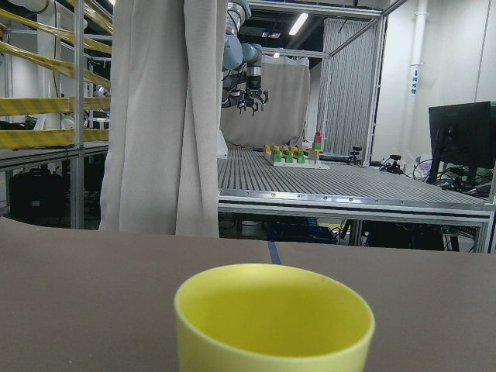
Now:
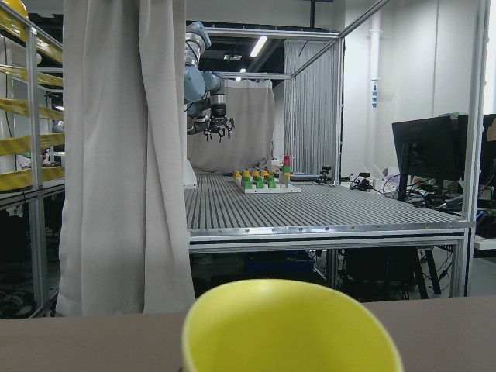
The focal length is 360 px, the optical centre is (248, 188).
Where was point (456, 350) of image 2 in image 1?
[455, 289]
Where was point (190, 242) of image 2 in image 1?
[219, 201]
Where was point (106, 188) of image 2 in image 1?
[146, 142]
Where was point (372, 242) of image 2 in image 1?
[394, 217]
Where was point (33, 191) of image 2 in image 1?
[75, 150]
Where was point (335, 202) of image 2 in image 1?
[362, 180]
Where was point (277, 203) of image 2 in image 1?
[305, 176]
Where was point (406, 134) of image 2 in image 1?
[442, 119]
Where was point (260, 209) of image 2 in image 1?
[288, 179]
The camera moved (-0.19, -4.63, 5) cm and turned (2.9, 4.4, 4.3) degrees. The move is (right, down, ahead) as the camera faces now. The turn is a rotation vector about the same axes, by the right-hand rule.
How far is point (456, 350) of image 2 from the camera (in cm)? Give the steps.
In image 1: (455, 289)
Lens distortion: small
Corrected for the turn = (455, 289) rotated by (-2.9, -4.4, -4.3) degrees = (430, 290)
Parallax in y = 290 - 350 = -60 px
Pixels from centre = 290 - 188 = 102 px
Depth = (focal length * move down - pixels from centre * move ahead) / parallax = (360 * (-4.63) - 102 * 5) / (-60) = (-1666.8 - 510) / (-60) = -2176.8 / (-60) = 36.3 cm
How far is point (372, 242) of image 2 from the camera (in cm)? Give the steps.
In image 1: (394, 217)
Lens distortion: small
Corrected for the turn = (394, 217) rotated by (-2.9, -4.4, -4.3) degrees = (366, 225)
Parallax in y = 225 - 242 = -17 px
Pixels from centre = 225 - 188 = 37 px
Depth = (focal length * move down - pixels from centre * move ahead) / parallax = (360 * (-4.63) - 37 * 5) / (-17) = (-1666.8 - 185) / (-17) = -1851.8 / (-17) = 108.9 cm
